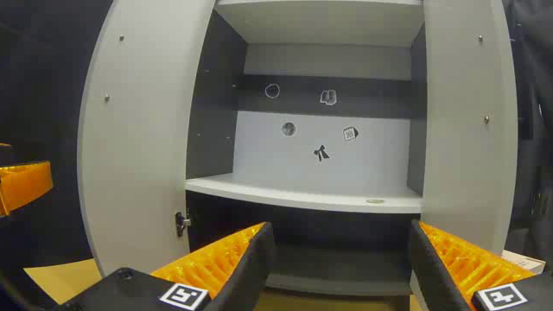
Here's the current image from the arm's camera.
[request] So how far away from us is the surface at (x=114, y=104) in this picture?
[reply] Around 34.3 centimetres
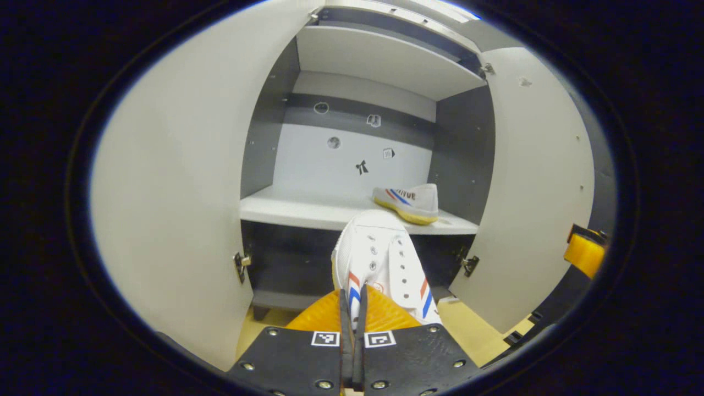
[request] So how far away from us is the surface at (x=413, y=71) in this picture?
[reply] Around 24.3 centimetres
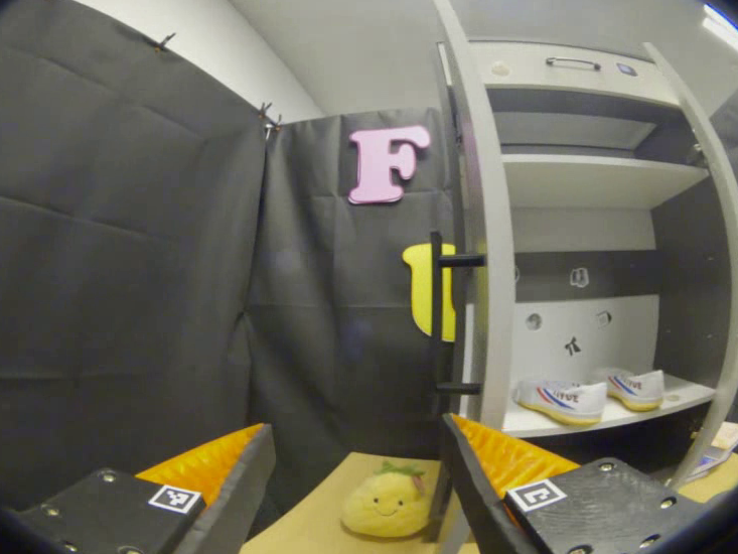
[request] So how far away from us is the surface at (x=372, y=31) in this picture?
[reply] Around 189.7 centimetres
